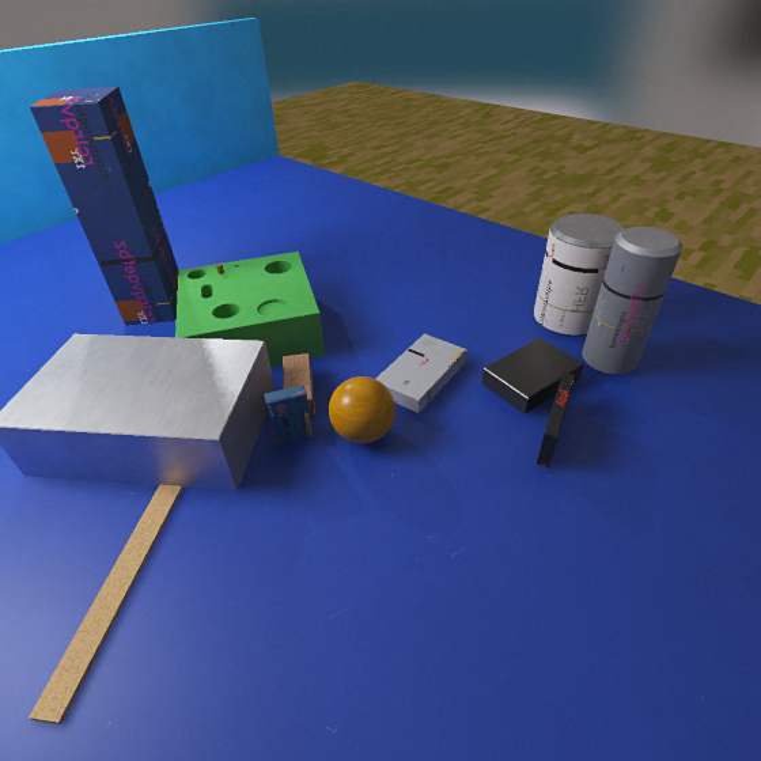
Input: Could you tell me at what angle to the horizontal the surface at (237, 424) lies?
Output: 90 deg
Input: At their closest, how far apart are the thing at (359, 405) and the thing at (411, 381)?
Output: 2.1 cm
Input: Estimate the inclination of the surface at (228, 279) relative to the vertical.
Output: 89 deg
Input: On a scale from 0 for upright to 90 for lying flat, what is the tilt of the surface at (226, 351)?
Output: 90 deg
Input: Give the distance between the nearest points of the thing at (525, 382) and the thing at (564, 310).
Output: 4.1 cm
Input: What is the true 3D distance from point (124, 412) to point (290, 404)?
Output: 12.7 cm
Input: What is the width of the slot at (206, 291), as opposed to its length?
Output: 1.2 cm
